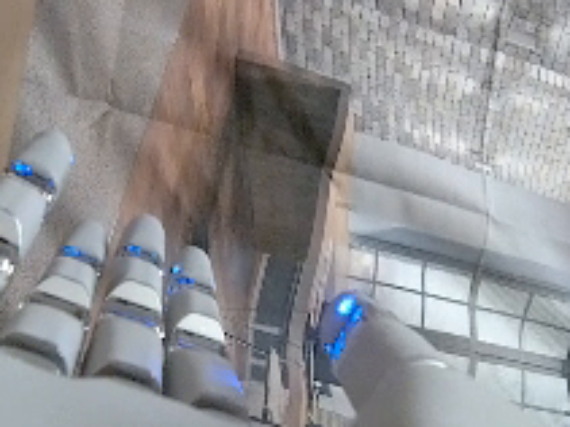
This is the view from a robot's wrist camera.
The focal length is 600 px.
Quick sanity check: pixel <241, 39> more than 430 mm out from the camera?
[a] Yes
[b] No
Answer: [a]
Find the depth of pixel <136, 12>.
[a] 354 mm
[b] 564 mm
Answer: [b]
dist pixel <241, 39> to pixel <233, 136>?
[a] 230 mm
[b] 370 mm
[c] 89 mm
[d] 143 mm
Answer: [c]
